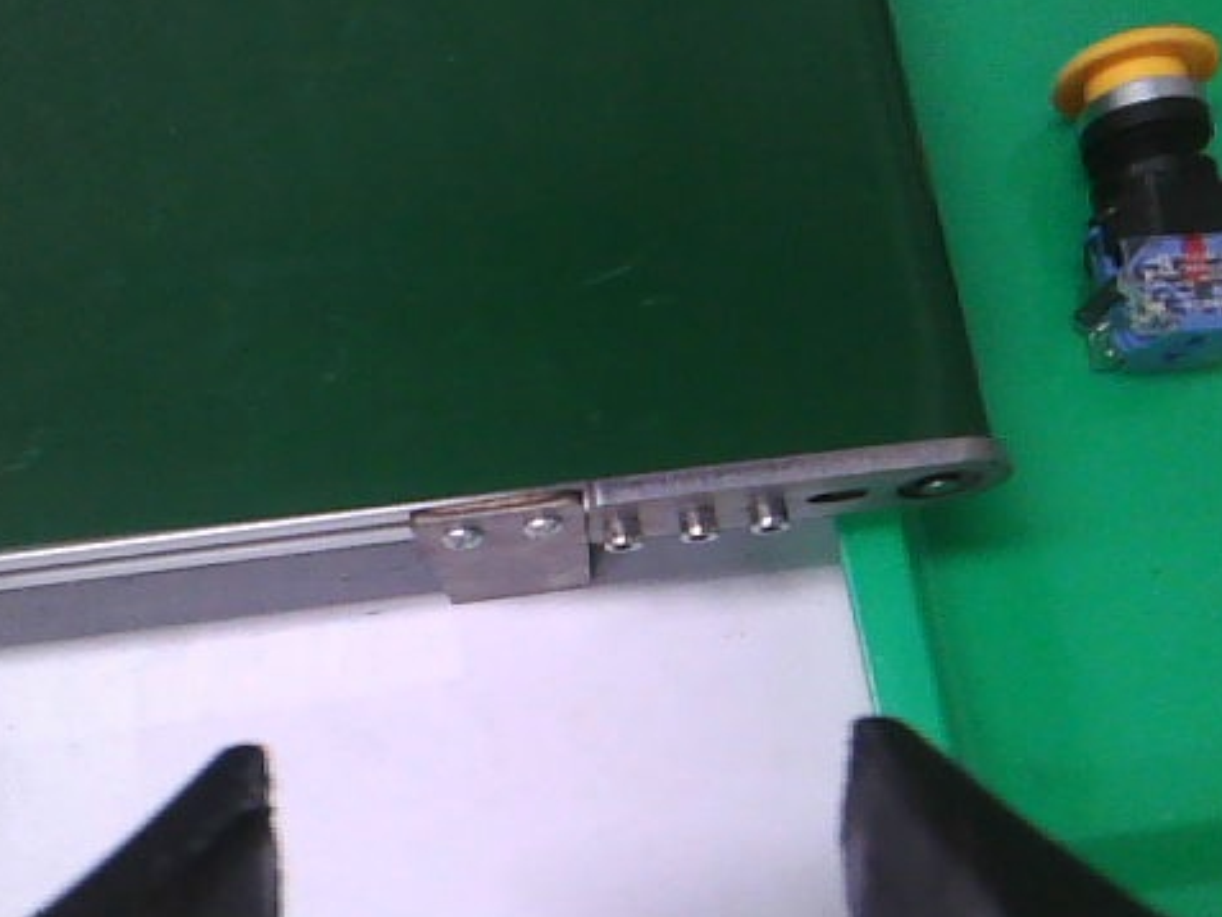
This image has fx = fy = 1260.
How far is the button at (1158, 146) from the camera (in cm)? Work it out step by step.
True size: about 8.0 cm
Endpoints: (1145, 26), (1184, 367)
Size in the image = sqrt((1184 - 1145)^2 + (367 - 26)^2) = 343 px
Distance from the camera = focal length * true size / size in the image = 1260 * 8.0 / 343 = 29.4 cm
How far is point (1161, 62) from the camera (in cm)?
30.1
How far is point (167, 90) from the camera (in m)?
0.262
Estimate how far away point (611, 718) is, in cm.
29.3
